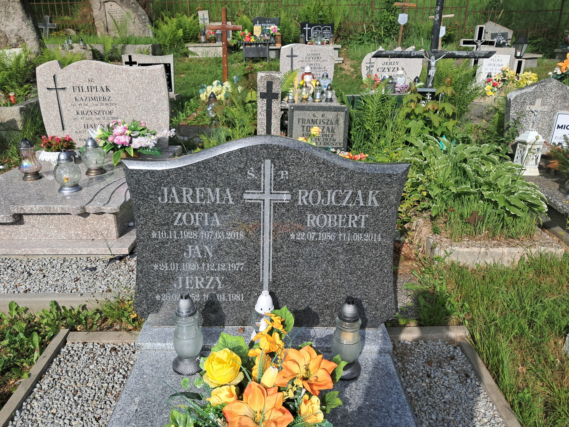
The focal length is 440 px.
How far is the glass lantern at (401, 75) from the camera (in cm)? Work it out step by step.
Opposite edges: (398, 67), (404, 84)
Real size ≈ 21.5 cm
Size in the image = sqrt((404 - 398)^2 + (84 - 67)^2) = 18 px
Distance from the camera = focal length * real size / size in the image = 440 * 21.5 / 18 = 525.6 cm
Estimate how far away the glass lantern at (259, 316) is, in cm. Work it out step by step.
Opposite edges: (269, 294), (251, 338)
Real size ≈ 19.5 cm
Size in the image = sqrt((269 - 251)^2 + (338 - 294)^2) = 48 px
Distance from the camera = focal length * real size / size in the image = 440 * 19.5 / 48 = 178.8 cm
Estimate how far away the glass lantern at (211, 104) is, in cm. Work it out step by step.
Opposite edges: (213, 92), (210, 118)
Real size ≈ 26.7 cm
Size in the image = sqrt((213 - 210)^2 + (118 - 92)^2) = 26 px
Distance from the camera = focal length * real size / size in the image = 440 * 26.7 / 26 = 451.8 cm
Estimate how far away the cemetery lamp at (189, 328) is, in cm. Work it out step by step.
Opposite edges: (187, 292), (185, 375)
Real size ≈ 31.7 cm
Size in the image = sqrt((187 - 185)^2 + (375 - 292)^2) = 83 px
Distance from the camera = focal length * real size / size in the image = 440 * 31.7 / 83 = 168.0 cm
